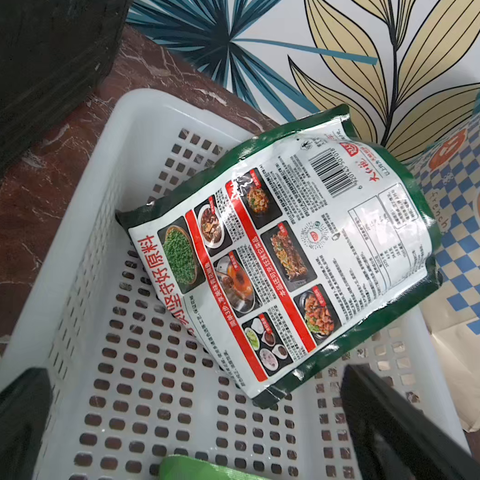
The span of the green packet at (286, 249) from edge to edge is 20 cm.
Along the camera's viewing axis, the white perforated basket is 21 cm out.
